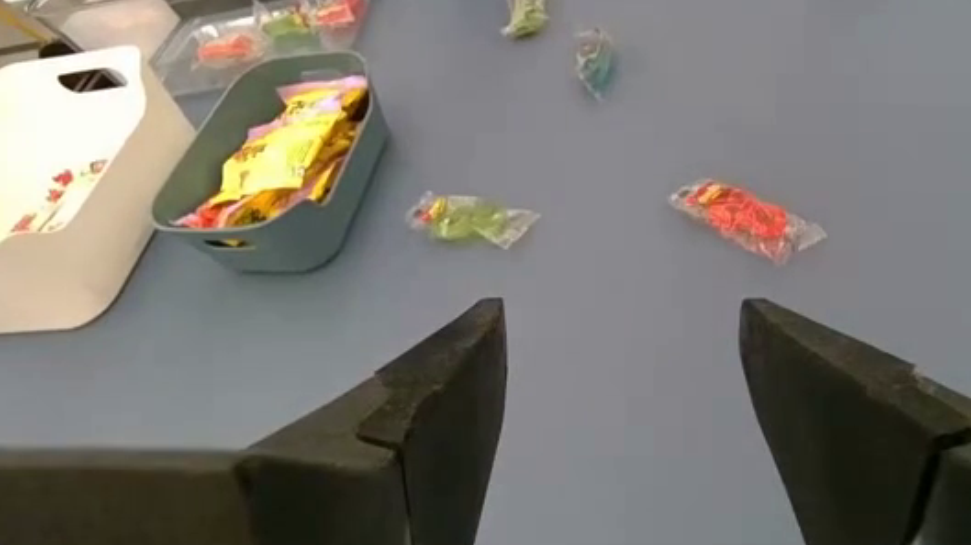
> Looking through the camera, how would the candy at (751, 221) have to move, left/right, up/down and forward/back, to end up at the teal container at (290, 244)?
26.2 centimeters to the left / 1.3 centimeters down / 2.4 centimeters forward
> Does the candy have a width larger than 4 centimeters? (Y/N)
N
